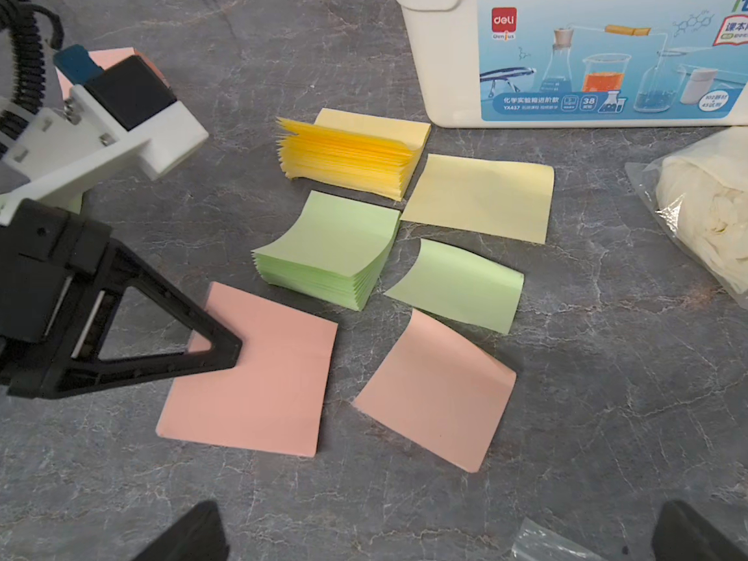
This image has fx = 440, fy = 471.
**Question:** Which side of the pink page @ (251, 406) is the green page @ (454, 284) on, left or right? Format: JSON
**Answer:** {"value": "right"}

**Question:** A person facing toward the camera: which side of the green page @ (454, 284) is the pink page @ (251, 406) on for them, left or right? Format: JSON
**Answer:** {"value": "right"}

**Question:** If y coordinates were measured upward from the bottom edge of the photo, which of the pink page @ (251, 406) or the green page @ (454, 284) would have the smaller y? Format: JSON
**Answer:** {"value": "the pink page"}

